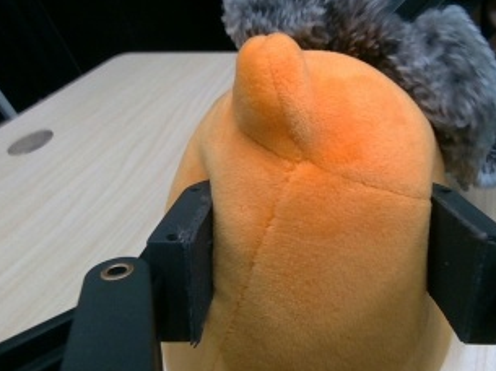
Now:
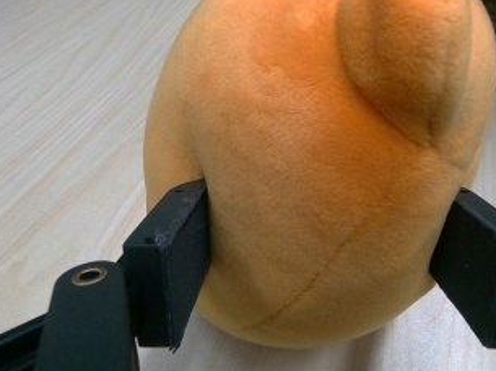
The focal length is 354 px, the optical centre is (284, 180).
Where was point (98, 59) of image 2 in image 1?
[147, 157]
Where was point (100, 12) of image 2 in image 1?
[151, 107]
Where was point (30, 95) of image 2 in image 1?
[89, 195]
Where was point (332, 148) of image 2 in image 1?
[316, 350]
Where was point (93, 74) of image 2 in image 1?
[142, 172]
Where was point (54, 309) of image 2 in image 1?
on the gripper
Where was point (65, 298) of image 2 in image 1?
on the gripper
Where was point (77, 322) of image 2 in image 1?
on the gripper
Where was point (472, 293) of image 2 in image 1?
on the gripper
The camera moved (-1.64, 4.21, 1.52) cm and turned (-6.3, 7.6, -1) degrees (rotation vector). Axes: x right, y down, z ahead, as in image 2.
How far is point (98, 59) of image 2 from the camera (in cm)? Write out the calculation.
In image 1: (147, 157)
Lens distortion: small
Without the rotation = (147, 157) rotated by (6.3, -7.6, 1) degrees = (88, 112)
Shift in y = 112 − 59 = 53 px
Pixels from centre = 112 − 180 = -68 px
Depth = (focal length × move down − pixels from centre × move ahead) ÷ shift = (354 × 4.21 − (-68) × 1.52) ÷ 53 = (1490.34 − (-103.36)) ÷ 53 = 1593.7 ÷ 53 = 30.1 cm
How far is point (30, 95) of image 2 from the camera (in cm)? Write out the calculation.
In image 1: (89, 195)
Lens distortion: small
Without the rotation = (89, 195) rotated by (6.3, -7.6, 1) degrees = (22, 151)
Shift in y = 151 − 95 = 56 px
Pixels from centre = 151 − 180 = -29 px
Depth = (focal length × move down − pixels from centre × move ahead) ÷ shift = (354 × 4.21 − (-29) × 1.52) ÷ 56 = (1490.34 − (-44.08)) ÷ 56 = 1534.42 ÷ 56 = 27.4 cm
